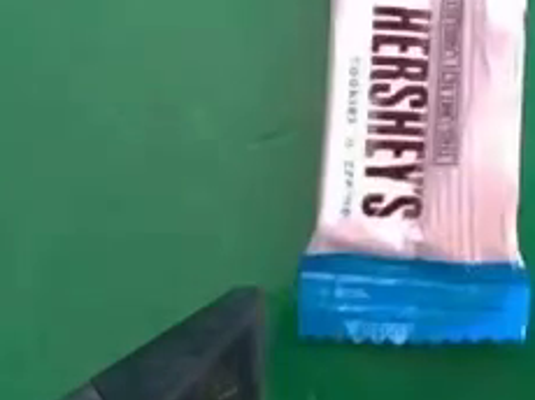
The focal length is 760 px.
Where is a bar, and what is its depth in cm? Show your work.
Position in the image: (422, 54)
Edges: (331, 52), (521, 57)
Size in pixels = √((521 - 331)² + (57 - 52)²) = 190 px
Physical size ≈ 2.7 cm
Distance from the camera = focal length · physical size / size in pixels = 760 · 2.7 / 190 = 10.8 cm
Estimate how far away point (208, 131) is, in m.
0.118
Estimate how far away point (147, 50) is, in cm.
12.1
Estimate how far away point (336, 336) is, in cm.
10.6
